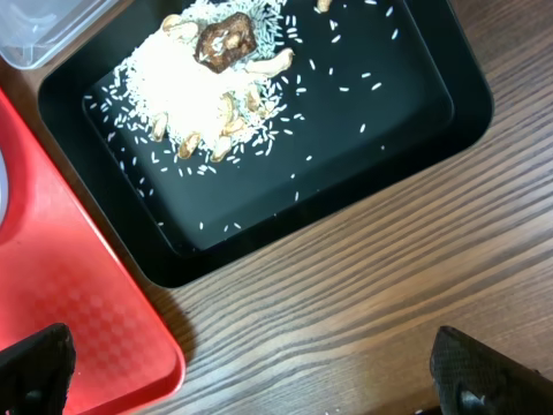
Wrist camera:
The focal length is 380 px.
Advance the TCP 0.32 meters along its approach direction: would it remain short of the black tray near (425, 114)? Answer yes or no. No
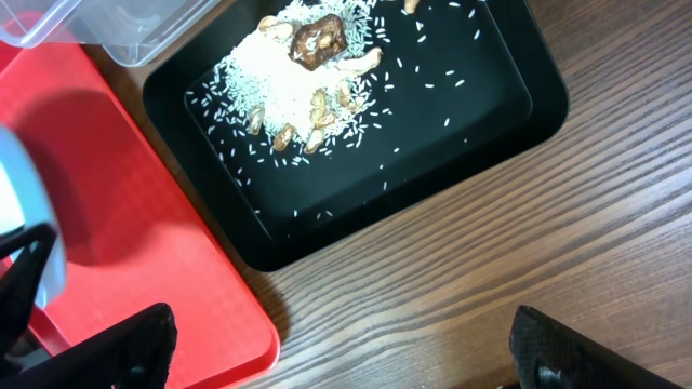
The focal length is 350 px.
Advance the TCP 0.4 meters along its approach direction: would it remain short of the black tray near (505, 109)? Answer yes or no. No
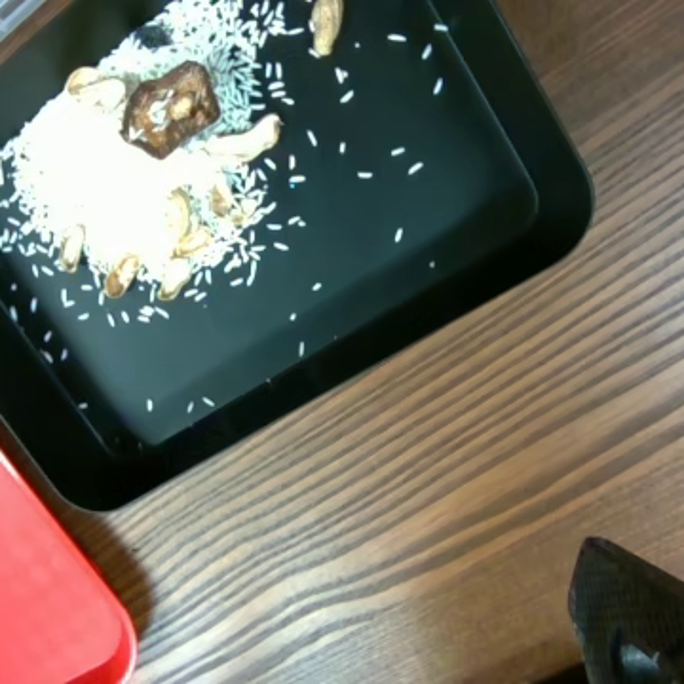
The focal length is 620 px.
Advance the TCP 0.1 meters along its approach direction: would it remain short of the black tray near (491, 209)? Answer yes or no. Yes
